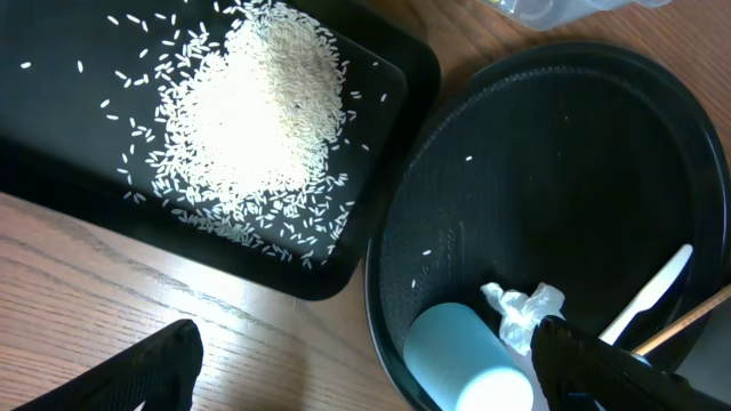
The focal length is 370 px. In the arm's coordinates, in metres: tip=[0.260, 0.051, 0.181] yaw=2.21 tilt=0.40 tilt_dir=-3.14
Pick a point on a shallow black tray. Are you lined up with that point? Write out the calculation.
Shallow black tray: pixel (64, 144)
Where the gripper would land: (305, 216)
Offset right in the picture ≈ -0.152 m
Offset up in the picture ≈ 0.051 m
Picture right, in the arm's axes = (cos(yaw), sin(yaw)) = (cos(2.21), sin(2.21)) = (-0.597, 0.803)
Picture up, in the arm's axes = (-sin(yaw), cos(yaw)) = (-0.803, -0.597)
Move = offset right · picture right + offset up · picture up = -0.152 · (-0.597, 0.803) + 0.051 · (-0.803, -0.597) = (0.050, -0.153) m
Target = tip + move = (0.260, 0.051) + (0.050, -0.153) = (0.310, -0.102) m
Length of the move = √(0.050² + (-0.153)²) = 0.161 m
Lined up (within 0.02 m)? 0.161 ≥ 0.02, so no
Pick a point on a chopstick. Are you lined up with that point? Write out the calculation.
Chopstick: pixel (699, 312)
Where the gripper would land: (305, 216)
Offset right in the picture ≈ 0.373 m
Offset up in the picture ≈ -0.100 m
Picture right, in the arm's axes = (cos(yaw), sin(yaw)) = (cos(2.21), sin(2.21)) = (-0.597, 0.803)
Picture up, in the arm's axes = (-sin(yaw), cos(yaw)) = (-0.803, -0.597)
Move = offset right · picture right + offset up · picture up = 0.373 · (-0.597, 0.803) + (-0.100) · (-0.803, -0.597) = (-0.142, 0.359) m
Target = tip + move = (0.260, 0.051) + (-0.142, 0.359) = (0.118, 0.410) m
Length of the move = √((-0.142)² + 0.359²) = 0.386 m
Lined up (within 0.02 m)? 0.386 ≥ 0.02, so no
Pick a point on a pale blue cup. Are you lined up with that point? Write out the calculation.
Pale blue cup: pixel (460, 364)
Where the gripper would land: (305, 216)
Offset right in the picture ≈ 0.100 m
Offset up in the picture ≈ -0.095 m
Picture right, in the arm's axes = (cos(yaw), sin(yaw)) = (cos(2.21), sin(2.21)) = (-0.597, 0.803)
Picture up, in the arm's axes = (-sin(yaw), cos(yaw)) = (-0.803, -0.597)
Move = offset right · picture right + offset up · picture up = 0.100 · (-0.597, 0.803) + (-0.095) · (-0.803, -0.597) = (0.017, 0.137) m
Target = tip + move = (0.260, 0.051) + (0.017, 0.137) = (0.277, 0.188) m
Length of the move = √(0.017² + 0.137²) = 0.138 m
Lined up (within 0.02 m)? 0.138 ≥ 0.02, so no
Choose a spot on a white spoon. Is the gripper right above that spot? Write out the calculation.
White spoon: pixel (656, 287)
Where the gripper would land: (305, 216)
Offset right in the picture ≈ 0.336 m
Offset up in the picture ≈ -0.078 m
Picture right, in the arm's axes = (cos(yaw), sin(yaw)) = (cos(2.21), sin(2.21)) = (-0.597, 0.803)
Picture up, in the arm's axes = (-sin(yaw), cos(yaw)) = (-0.803, -0.597)
Move = offset right · picture right + offset up · picture up = 0.336 · (-0.597, 0.803) + (-0.078) · (-0.803, -0.597) = (-0.138, 0.316) m
Target = tip + move = (0.260, 0.051) + (-0.138, 0.316) = (0.122, 0.367) m
Length of the move = √((-0.138)² + 0.316²) = 0.345 m
Lined up (within 0.02 m)? 0.345 ≥ 0.02, so no
